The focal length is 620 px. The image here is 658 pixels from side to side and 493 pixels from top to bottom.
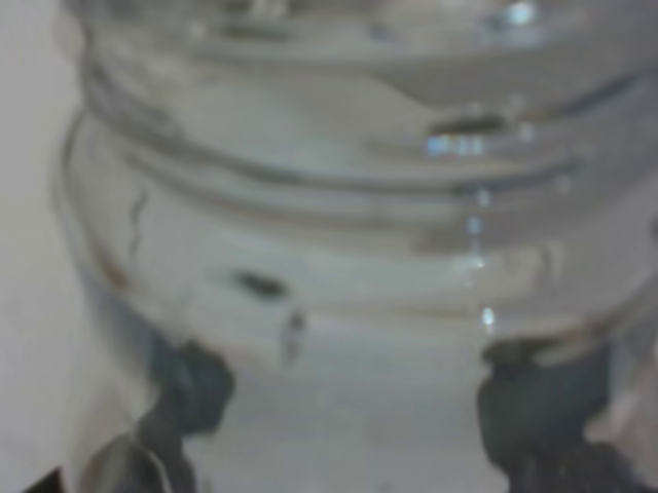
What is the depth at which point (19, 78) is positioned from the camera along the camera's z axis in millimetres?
288

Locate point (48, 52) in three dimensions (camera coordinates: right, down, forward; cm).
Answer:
(-13.4, -9.3, 30.1)

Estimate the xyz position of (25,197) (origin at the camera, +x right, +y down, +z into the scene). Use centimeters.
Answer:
(-12.8, -2.1, 26.4)

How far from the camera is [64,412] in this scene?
0.234 m

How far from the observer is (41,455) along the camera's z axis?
224mm

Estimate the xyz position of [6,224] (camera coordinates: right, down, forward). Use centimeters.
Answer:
(-13.1, -0.9, 25.6)

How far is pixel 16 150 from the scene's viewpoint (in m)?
0.272

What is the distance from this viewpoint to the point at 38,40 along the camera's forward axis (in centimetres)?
30.1

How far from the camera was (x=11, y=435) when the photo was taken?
225mm

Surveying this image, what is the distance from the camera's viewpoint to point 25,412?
0.230 metres

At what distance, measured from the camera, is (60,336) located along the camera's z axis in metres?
0.246

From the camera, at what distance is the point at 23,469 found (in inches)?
8.71
